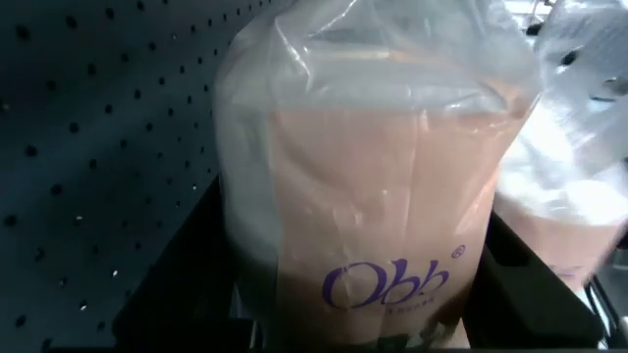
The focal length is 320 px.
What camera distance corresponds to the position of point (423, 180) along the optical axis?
0.072m

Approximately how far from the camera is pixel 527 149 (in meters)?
0.183

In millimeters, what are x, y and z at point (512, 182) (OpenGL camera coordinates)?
(103, -1, -172)

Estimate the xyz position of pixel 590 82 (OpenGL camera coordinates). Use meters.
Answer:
(0.156, 0.057, -0.187)

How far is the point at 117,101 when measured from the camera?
0.674ft

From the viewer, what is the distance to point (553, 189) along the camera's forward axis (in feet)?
0.538

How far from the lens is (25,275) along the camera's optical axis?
0.170 meters

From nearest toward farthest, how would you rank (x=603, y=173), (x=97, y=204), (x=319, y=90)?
(x=319, y=90)
(x=603, y=173)
(x=97, y=204)

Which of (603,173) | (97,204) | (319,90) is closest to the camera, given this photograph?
(319,90)

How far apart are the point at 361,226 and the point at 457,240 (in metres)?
0.027

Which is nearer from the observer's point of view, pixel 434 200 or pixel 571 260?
pixel 434 200

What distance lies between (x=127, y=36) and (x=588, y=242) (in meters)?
0.284

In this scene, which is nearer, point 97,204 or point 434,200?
point 434,200

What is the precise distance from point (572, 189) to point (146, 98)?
0.263m

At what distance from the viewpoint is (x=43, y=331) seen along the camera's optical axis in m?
0.184

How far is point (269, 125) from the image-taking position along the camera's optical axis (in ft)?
0.220

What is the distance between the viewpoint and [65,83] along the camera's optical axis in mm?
174

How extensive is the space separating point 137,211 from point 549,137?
271mm

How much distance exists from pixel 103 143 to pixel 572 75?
290 millimetres

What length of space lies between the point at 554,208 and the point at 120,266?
267mm

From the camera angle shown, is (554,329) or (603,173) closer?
(554,329)

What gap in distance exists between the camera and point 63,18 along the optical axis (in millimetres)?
168

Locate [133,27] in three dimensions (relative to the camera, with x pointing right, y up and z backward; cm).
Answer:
(-11.9, 10.0, -20.9)
